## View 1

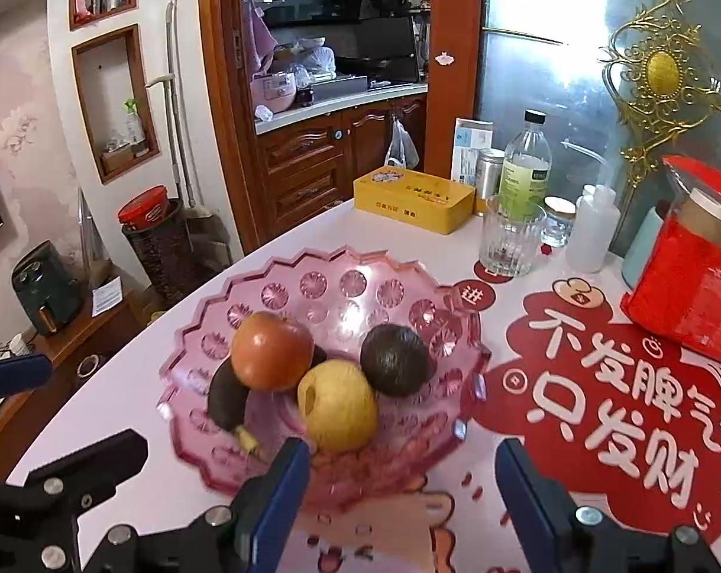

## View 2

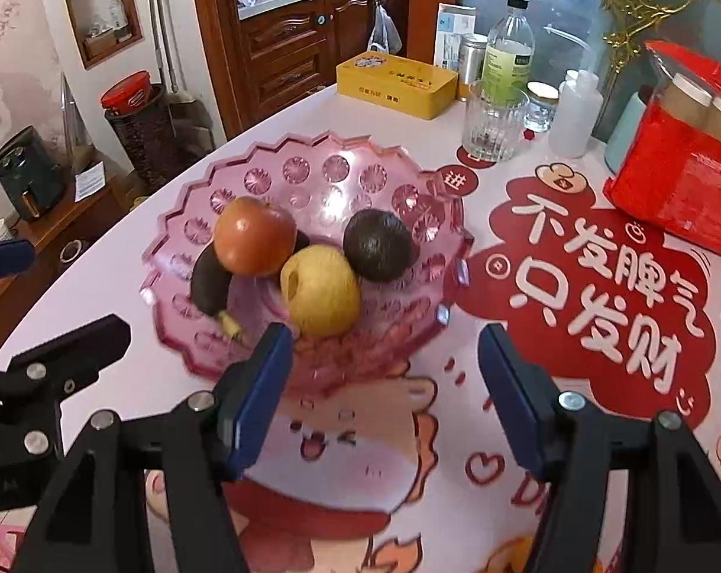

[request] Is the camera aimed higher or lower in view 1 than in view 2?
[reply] higher
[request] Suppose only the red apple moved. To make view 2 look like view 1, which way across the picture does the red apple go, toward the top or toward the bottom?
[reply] toward the bottom
